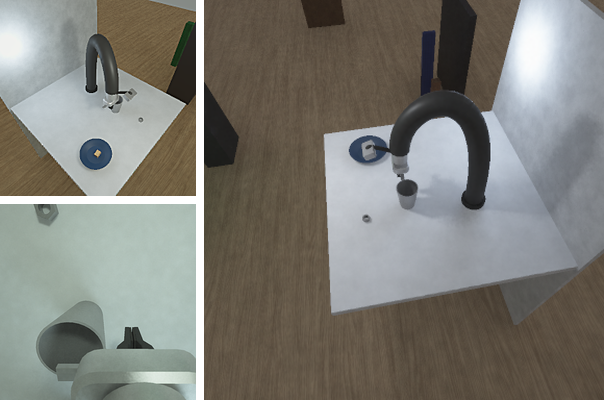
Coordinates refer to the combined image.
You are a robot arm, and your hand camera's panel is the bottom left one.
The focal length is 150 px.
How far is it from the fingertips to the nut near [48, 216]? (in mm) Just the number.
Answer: 191
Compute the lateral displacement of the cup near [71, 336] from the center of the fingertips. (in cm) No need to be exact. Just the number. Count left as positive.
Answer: +9
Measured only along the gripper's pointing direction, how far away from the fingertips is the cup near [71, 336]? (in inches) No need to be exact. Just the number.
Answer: 2
